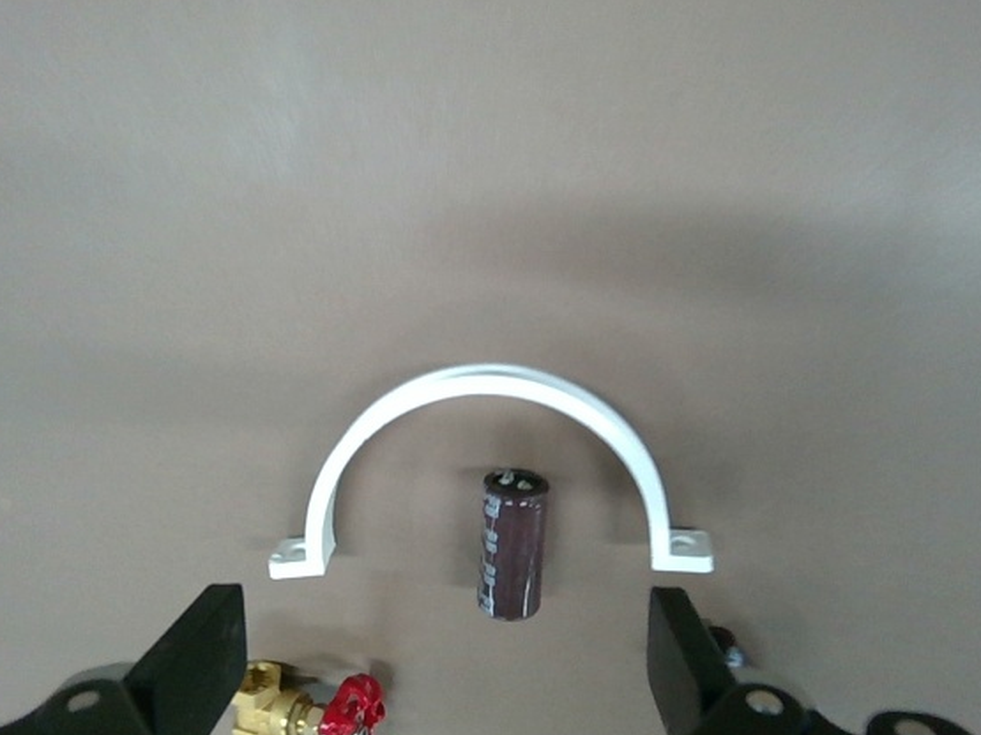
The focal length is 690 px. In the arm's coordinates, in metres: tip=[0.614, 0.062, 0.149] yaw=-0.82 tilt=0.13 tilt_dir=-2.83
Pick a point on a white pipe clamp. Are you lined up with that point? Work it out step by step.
White pipe clamp: at (485, 386)
Where the gripper would land: (485, 433)
Gap right in the picture ≈ 0.002 m
Gap up in the picture ≈ 0.028 m
Picture right, in the arm's axes = (cos(yaw), sin(yaw)) = (cos(-0.82), sin(-0.82)) = (0.682, -0.731)
Picture up, in the arm's axes = (-sin(yaw), cos(yaw)) = (0.731, 0.682)
Move = gap right × picture right + gap up × picture up = 0.002 × (0.682, -0.731) + 0.028 × (0.731, 0.682) = (0.022, 0.018) m
Goal = tip + move = (0.614, 0.062) + (0.022, 0.018) = (0.636, 0.080) m
Distance to move = √(0.022² + 0.018²) = 0.028 m
Lined up (within 0.02 m)? 0.028 ≥ 0.02, so no
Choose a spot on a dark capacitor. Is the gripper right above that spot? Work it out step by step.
Dark capacitor: at (513, 541)
Where the gripper would land: (485, 433)
Gap right in the picture ≈ 0.013 m
Gap up in the picture ≈ -0.041 m
Picture right, in the arm's axes = (cos(yaw), sin(yaw)) = (cos(-0.82), sin(-0.82)) = (0.682, -0.731)
Picture up, in the arm's axes = (-sin(yaw), cos(yaw)) = (0.731, 0.682)
Move = gap right × picture right + gap up × picture up = 0.013 × (0.682, -0.731) + (-0.041) × (0.731, 0.682) = (-0.021, -0.037) m
Goal = tip + move = (0.614, 0.062) + (-0.021, -0.037) = (0.593, 0.025) m
Distance to move = √((-0.021)² + (-0.037)²) = 0.043 m
Lined up (within 0.02 m)? 0.043 ≥ 0.02, so no
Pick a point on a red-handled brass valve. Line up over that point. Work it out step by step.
Red-handled brass valve: at (320, 719)
Where the gripper would land: (485, 433)
Gap right in the picture ≈ -0.076 m
Gap up in the picture ≈ -0.125 m
Picture right, in the arm's axes = (cos(yaw), sin(yaw)) = (cos(-0.82), sin(-0.82)) = (0.682, -0.731)
Picture up, in the arm's axes = (-sin(yaw), cos(yaw)) = (0.731, 0.682)
Move = gap right × picture right + gap up × picture up = -0.076 × (0.682, -0.731) + (-0.125) × (0.731, 0.682) = (-0.143, -0.030) m
Goal = tip + move = (0.614, 0.062) + (-0.143, -0.030) = (0.471, 0.032) m
Distance to move = √((-0.143)² + (-0.030)²) = 0.146 m
Lined up to begin with (within 0.02 m)? 0.146 ≥ 0.02, so no
